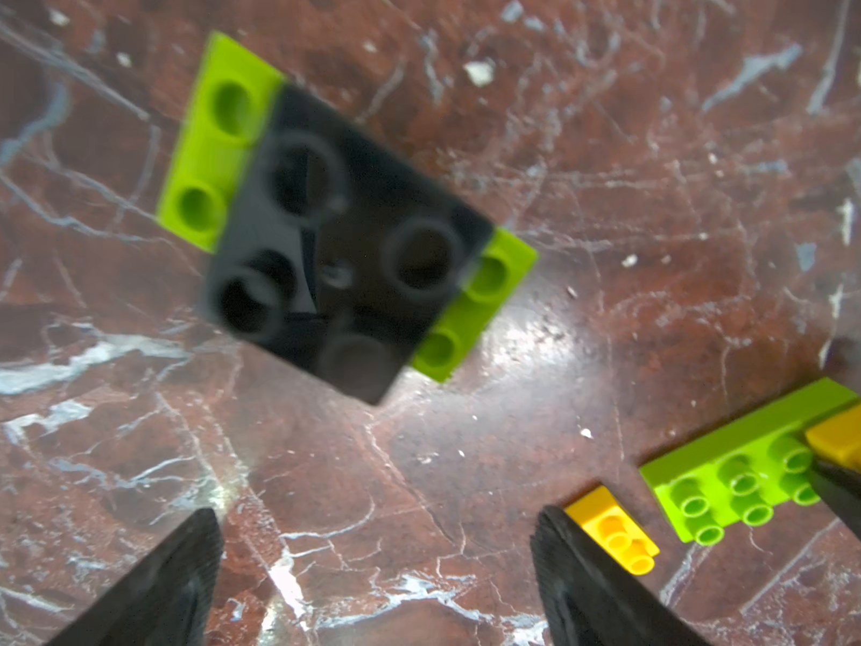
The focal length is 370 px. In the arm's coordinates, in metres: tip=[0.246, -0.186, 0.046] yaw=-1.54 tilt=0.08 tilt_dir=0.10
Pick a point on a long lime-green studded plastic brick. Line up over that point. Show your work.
Long lime-green studded plastic brick: at (720, 483)
Where the gripper would land: (378, 430)
Offset right in the picture: about 0.118 m
Offset up in the picture: about -0.013 m
Picture right, in the arm's axes = (cos(yaw), sin(yaw)) = (cos(-1.54), sin(-1.54)) = (0.031, -1.000)
Picture up, in the arm's axes = (-sin(yaw), cos(yaw)) = (1.000, 0.031)
Move = offset right * picture right + offset up * picture up = 0.118 * (0.031, -1.000) + (-0.013) * (1.000, 0.031) = (-0.009, -0.118) m
New position = tip + move = (0.246, -0.186) + (-0.009, -0.118) = (0.237, -0.304) m
Length of the move = sqrt((-0.009)^2 + (-0.118)^2) = 0.118 m
Lined up to begin with (within 0.02 m)? 0.118 >= 0.02, so no
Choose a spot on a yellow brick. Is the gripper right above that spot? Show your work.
Yellow brick: at (599, 514)
Where the gripper would land: (378, 430)
Offset right in the picture: about 0.080 m
Offset up in the picture: about -0.028 m
Picture right, in the arm's axes = (cos(yaw), sin(yaw)) = (cos(-1.54), sin(-1.54)) = (0.031, -1.000)
Picture up, in the arm's axes = (-sin(yaw), cos(yaw)) = (1.000, 0.031)
Move = offset right * picture right + offset up * picture up = 0.080 * (0.031, -1.000) + (-0.028) * (1.000, 0.031) = (-0.026, -0.081) m
New position = tip + move = (0.246, -0.186) + (-0.026, -0.081) = (0.220, -0.267) m
Length of the move = sqrt((-0.026)^2 + (-0.081)^2) = 0.085 m
Lined up (within 0.02 m)? 0.085 >= 0.02, so no
